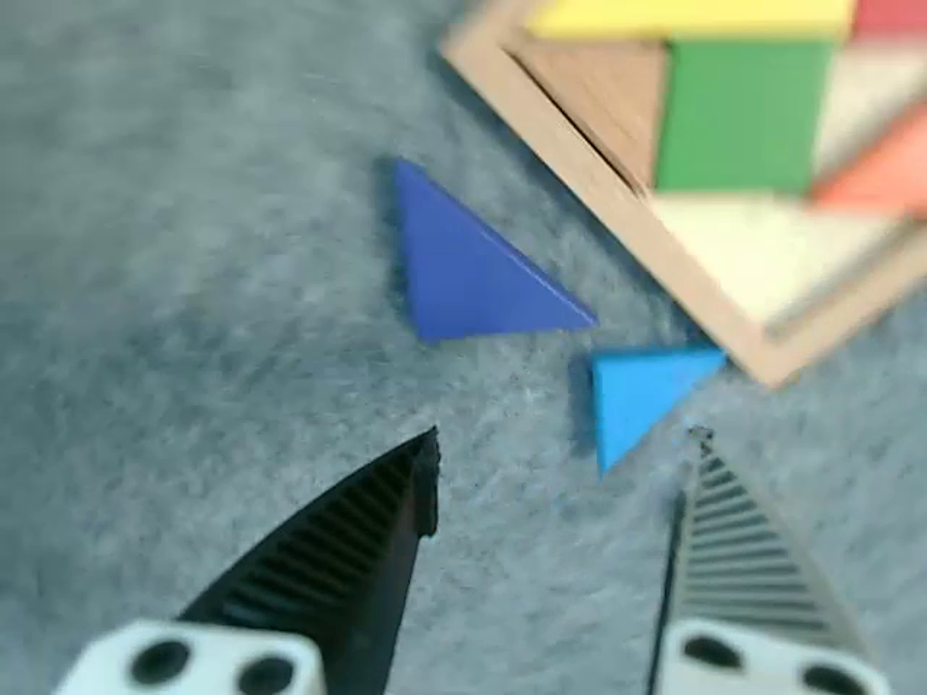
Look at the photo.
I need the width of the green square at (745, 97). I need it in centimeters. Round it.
About 3 cm
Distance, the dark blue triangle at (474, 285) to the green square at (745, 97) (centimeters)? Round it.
About 7 cm
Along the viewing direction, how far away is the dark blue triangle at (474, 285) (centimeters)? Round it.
About 17 cm
